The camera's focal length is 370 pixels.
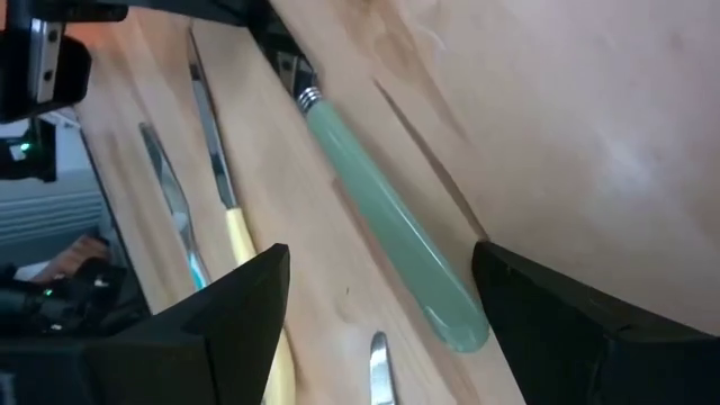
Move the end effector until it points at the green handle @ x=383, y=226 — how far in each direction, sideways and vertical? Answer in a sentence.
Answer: In the plane normal to the approach direction, the tool must move to align with the green handle @ x=383, y=226 by 0.2 cm to the left and 1.0 cm up.
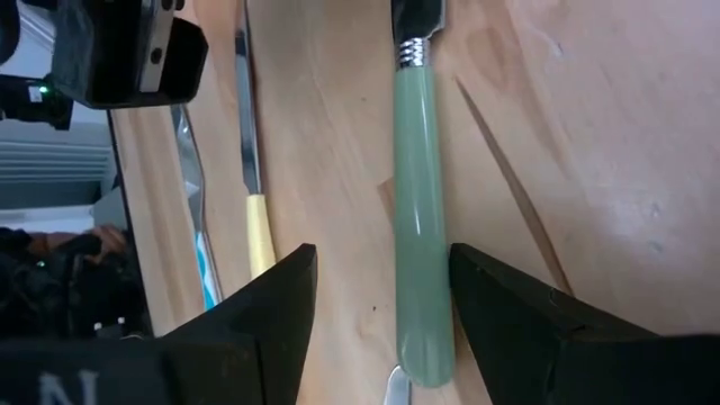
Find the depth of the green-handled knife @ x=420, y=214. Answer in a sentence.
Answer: The green-handled knife @ x=420, y=214 appears at a camera distance of 10.5 cm.
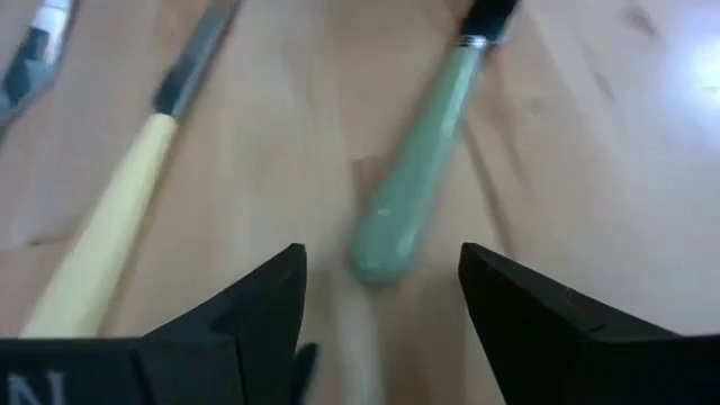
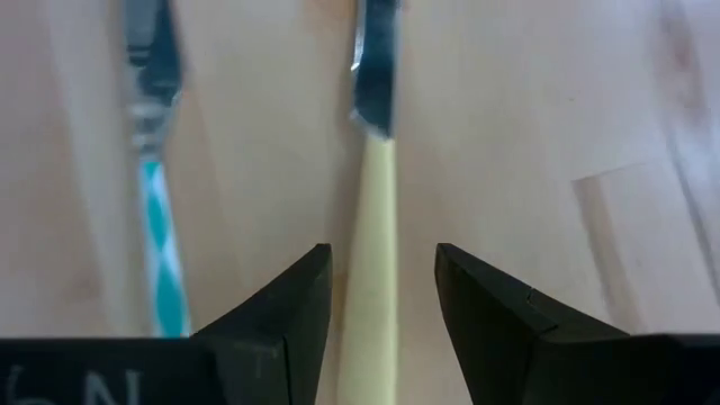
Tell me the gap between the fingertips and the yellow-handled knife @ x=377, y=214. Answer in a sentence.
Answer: The distance from the fingertips to the yellow-handled knife @ x=377, y=214 is 2.6 cm.
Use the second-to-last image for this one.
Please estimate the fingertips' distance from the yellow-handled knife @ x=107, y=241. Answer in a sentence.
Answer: From the end effector fingertips to the yellow-handled knife @ x=107, y=241 it is 9.5 cm.
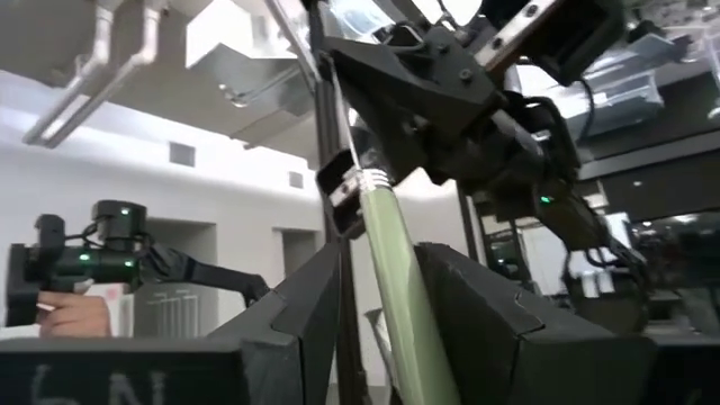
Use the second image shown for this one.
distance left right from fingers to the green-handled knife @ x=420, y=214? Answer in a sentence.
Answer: The lateral move that lines the hand up with the green-handled knife @ x=420, y=214 is 0.8 cm to the right.
